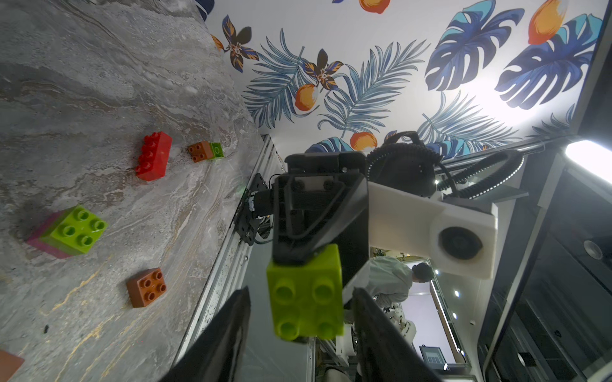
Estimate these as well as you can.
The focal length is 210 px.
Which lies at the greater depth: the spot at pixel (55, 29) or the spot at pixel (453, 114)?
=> spot at pixel (453, 114)
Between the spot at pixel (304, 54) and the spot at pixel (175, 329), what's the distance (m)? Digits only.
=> 0.628
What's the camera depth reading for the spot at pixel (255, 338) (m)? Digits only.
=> 0.454
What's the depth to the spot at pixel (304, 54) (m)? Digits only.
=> 0.592
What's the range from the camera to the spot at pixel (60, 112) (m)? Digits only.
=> 0.229
